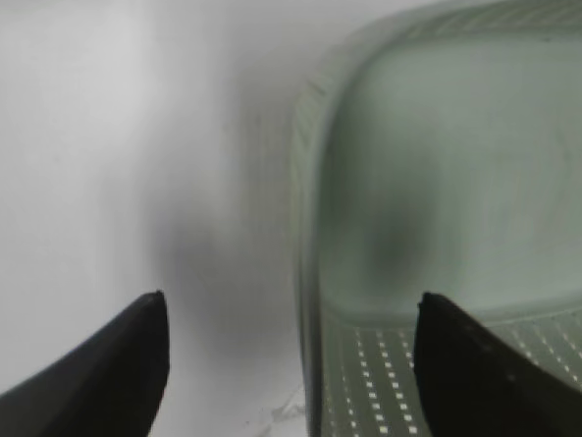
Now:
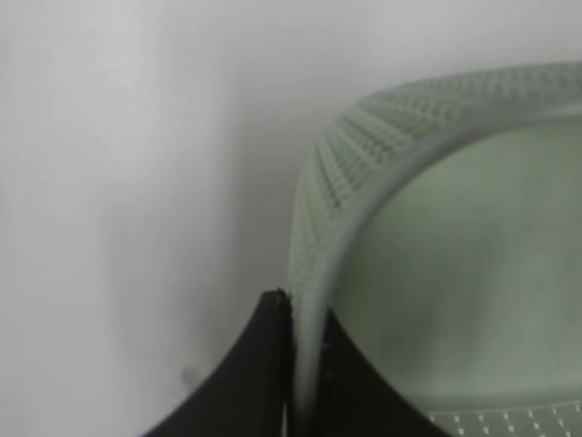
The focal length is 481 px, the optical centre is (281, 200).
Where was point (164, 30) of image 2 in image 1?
[53, 205]
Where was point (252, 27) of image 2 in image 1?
[139, 192]
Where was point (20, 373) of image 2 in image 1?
out of view
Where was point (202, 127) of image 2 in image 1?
[103, 282]
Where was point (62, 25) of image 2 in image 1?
out of view
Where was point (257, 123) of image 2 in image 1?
[156, 272]
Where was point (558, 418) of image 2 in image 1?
out of view
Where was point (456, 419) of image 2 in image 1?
out of view
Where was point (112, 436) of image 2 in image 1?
out of view
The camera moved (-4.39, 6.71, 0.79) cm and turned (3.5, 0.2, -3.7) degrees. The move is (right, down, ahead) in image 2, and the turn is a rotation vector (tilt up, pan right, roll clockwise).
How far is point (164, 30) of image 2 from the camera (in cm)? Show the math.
In image 1: (53, 205)
Lens distortion: small
Corrected for the turn = (53, 205) rotated by (-3.5, -0.2, 3.7) degrees = (50, 220)
Shift in y = 220 - 30 = 190 px
Pixels from centre = 220 - 200 = 20 px
Depth = (focal length × move down - pixels from centre × move ahead) / shift = (481 × 6.71 - 20 × 0.79) / 190 = (3227.51 - 15.8) / 190 = 3211.71 / 190 = 16.9 cm
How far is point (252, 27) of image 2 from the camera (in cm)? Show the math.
In image 1: (139, 192)
Lens distortion: small
Corrected for the turn = (139, 192) rotated by (-3.5, -0.2, 3.7) degrees = (137, 212)
Shift in y = 212 - 27 = 185 px
Pixels from centre = 212 - 200 = 12 px
Depth = (focal length × move down - pixels from centre × move ahead) / shift = (481 × 6.71 - 12 × 0.79) / 185 = (3227.51 - 9.48) / 185 = 3218.03 / 185 = 17.4 cm
